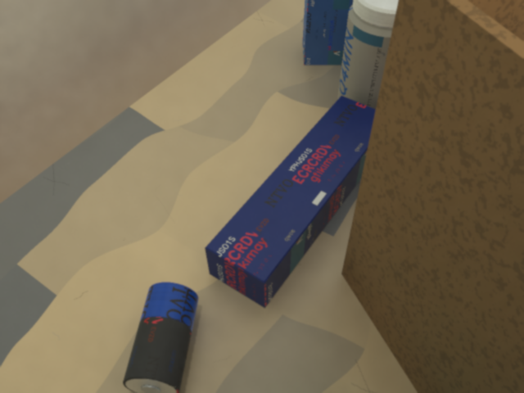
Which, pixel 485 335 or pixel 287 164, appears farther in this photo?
pixel 287 164

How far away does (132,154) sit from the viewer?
438mm

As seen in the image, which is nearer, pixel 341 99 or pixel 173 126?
pixel 341 99

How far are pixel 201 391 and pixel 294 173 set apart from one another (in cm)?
16.2

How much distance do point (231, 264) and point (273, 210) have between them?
5.1 cm

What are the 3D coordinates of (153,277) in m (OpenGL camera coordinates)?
(-0.077, -0.058, -0.360)

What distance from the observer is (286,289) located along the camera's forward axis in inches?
13.89

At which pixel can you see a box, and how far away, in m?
(292, 205), 0.356 m

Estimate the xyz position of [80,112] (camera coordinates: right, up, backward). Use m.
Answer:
(-0.196, 0.091, -0.551)

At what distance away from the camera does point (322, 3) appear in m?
0.462

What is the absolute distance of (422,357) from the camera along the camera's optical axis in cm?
28.6

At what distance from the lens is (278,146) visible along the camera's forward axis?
44.1 centimetres

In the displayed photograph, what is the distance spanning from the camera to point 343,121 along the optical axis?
40.9 centimetres

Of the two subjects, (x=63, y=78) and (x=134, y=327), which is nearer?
(x=134, y=327)

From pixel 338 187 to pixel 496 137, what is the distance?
0.634ft

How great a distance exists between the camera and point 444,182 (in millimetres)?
211

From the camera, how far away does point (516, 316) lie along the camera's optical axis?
7.78 inches

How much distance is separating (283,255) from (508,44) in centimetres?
20.1
